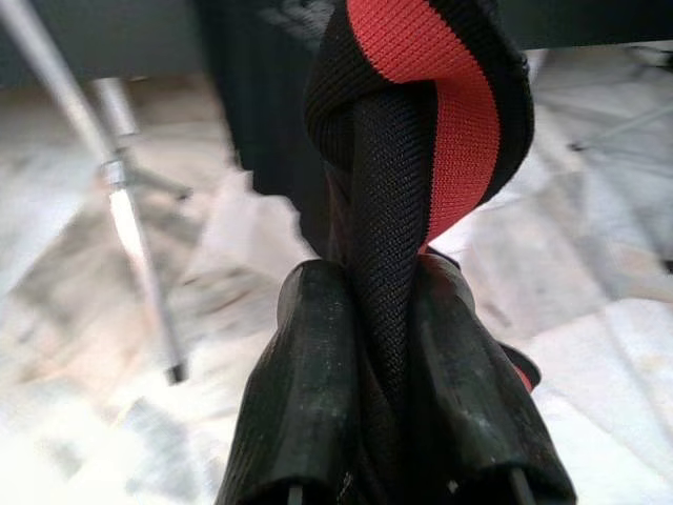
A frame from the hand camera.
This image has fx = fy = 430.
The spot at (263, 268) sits 35 in from the camera.
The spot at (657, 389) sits 31 in from the camera.
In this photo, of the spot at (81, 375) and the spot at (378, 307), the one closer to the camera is the spot at (378, 307).
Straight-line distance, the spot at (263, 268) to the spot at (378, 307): 33 in.
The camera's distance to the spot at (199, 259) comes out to 35 in.
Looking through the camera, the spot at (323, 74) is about 3 in away.
